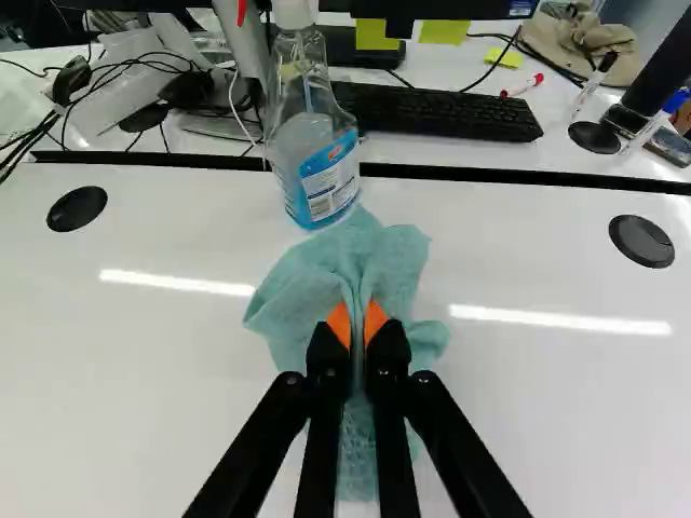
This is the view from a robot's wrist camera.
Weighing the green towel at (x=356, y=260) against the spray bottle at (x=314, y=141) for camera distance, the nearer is the green towel.
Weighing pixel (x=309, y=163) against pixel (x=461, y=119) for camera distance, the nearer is pixel (x=309, y=163).
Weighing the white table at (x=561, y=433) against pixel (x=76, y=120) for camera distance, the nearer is the white table at (x=561, y=433).
